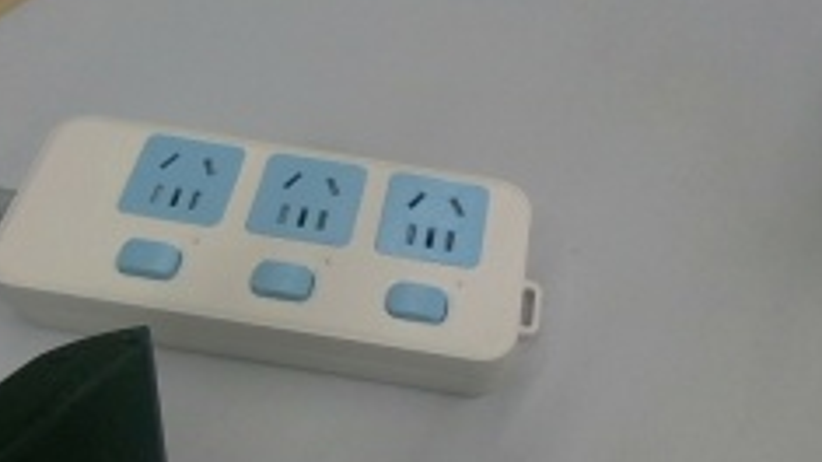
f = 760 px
> What would a ruler say the white power strip is, lengthwise?
A. 6.9 inches
B. 9.7 inches
C. 13.7 inches
D. 4.9 inches
A
> Width across the white power strip, please.
A. 2.9 inches
B. 1.4 inches
C. 0.7 inches
D. 5.8 inches
A
> Say the depth of the blue switch at [414, 299].
A. 14.3 inches
B. 9.2 inches
C. 6.0 inches
B
